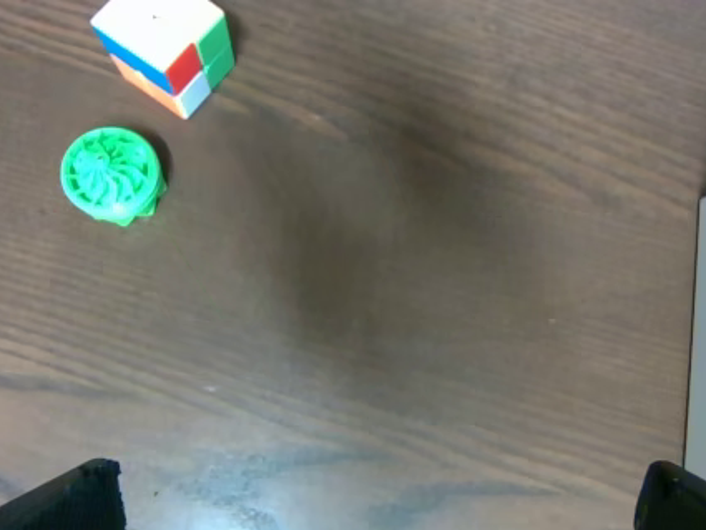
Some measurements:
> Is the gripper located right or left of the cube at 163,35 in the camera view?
right
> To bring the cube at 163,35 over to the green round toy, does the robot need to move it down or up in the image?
down
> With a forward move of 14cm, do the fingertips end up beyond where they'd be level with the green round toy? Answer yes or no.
no
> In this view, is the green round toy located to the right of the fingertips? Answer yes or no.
no
